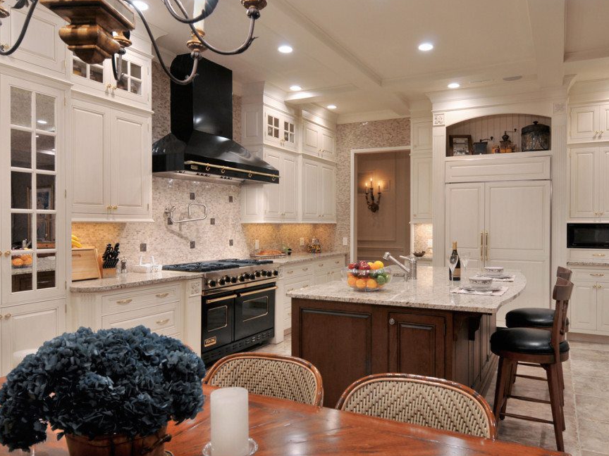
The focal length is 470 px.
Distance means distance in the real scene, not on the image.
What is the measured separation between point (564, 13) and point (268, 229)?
4.05 metres

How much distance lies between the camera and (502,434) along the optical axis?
2885 millimetres

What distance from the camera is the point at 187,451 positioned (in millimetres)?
1138

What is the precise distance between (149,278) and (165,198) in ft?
3.74

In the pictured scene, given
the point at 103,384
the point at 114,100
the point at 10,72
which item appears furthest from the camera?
the point at 114,100

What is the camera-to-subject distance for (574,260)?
5118 mm

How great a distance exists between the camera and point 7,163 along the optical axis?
2846 mm

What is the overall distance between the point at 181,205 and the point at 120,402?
4048 millimetres

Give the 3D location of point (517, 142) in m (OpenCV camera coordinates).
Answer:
(2.57, -1.03, 5.51)

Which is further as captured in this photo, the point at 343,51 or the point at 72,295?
the point at 343,51

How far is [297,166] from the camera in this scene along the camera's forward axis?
241 inches

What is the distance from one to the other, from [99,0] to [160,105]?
3.45 metres

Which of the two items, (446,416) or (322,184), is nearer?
(446,416)

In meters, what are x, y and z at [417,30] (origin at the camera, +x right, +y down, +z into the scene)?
(0.94, -1.64, 3.85)

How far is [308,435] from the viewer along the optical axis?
4.04 feet

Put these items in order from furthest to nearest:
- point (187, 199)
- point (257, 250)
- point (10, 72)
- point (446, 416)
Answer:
point (257, 250), point (187, 199), point (10, 72), point (446, 416)

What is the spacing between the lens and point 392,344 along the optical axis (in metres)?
2.68

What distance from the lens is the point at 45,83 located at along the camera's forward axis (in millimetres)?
3056

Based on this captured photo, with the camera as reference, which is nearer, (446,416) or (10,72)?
(446,416)

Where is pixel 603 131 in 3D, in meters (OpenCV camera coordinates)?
(3.32, -1.07, 5.02)

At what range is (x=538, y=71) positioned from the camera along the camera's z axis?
442 cm

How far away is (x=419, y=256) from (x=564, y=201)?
189 cm

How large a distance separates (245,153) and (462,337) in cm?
309
